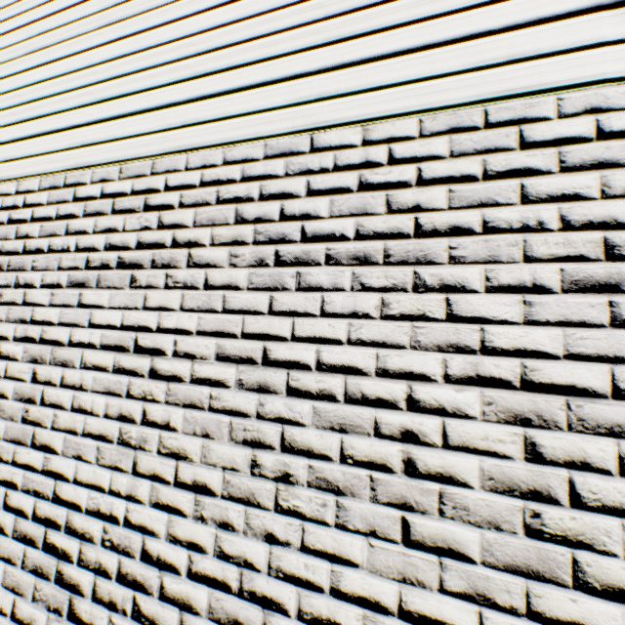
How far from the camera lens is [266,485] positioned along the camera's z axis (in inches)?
52.0

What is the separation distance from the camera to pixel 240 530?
4.33ft

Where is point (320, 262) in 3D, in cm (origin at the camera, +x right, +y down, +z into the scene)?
(4, -23, 143)

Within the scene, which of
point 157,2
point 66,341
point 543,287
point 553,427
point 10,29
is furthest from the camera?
point 10,29

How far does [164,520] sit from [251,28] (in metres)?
2.68

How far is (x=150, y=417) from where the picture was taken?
1.57 m

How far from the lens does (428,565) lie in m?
1.09

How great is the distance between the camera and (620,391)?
1.01 m

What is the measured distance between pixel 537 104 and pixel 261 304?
1417 millimetres

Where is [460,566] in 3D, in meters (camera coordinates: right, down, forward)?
(0.50, 0.86, 1.06)

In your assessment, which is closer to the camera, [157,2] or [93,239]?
[93,239]

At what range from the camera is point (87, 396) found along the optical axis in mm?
1723

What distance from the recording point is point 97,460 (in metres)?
1.62

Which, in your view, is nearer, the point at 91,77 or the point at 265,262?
the point at 265,262

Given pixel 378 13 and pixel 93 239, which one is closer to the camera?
pixel 378 13

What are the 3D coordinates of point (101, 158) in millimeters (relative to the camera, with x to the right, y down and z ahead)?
(-1395, -1015, 2062)

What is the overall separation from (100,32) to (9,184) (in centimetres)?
132

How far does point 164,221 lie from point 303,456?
4.79 feet

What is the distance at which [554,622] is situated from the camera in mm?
963

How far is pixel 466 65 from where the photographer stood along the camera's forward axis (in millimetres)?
1383

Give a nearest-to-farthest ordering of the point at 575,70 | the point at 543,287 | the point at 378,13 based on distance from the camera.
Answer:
1. the point at 543,287
2. the point at 575,70
3. the point at 378,13

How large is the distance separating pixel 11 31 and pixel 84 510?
4.00 metres

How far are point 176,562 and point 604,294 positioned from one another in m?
2.01
